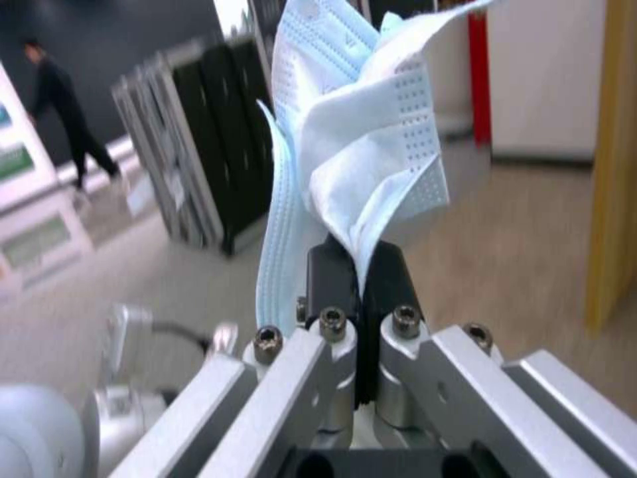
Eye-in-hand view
farther one between the spot at (461, 302) and the crumpled mask at (358, 132): The spot at (461, 302).
viewer distance to the spot at (525, 79): 116 centimeters.
measured depth of the spot at (235, 136): 139 centimeters.
estimated 3D distance, the crumpled mask at (358, 132) to the spot at (339, 228): 3 centimeters.
the spot at (235, 136) to the spot at (525, 156) dist: 120 centimeters.
Euclidean the spot at (537, 131)–the spot at (461, 302): 70 centimeters.
